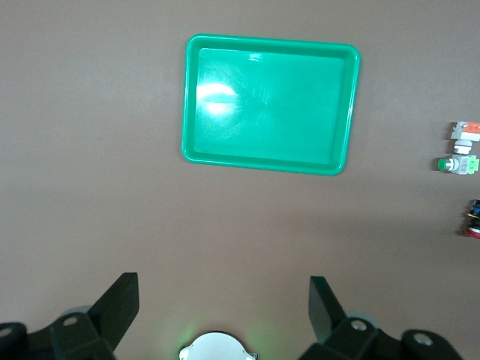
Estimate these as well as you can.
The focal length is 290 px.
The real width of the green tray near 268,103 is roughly 33.2 cm.
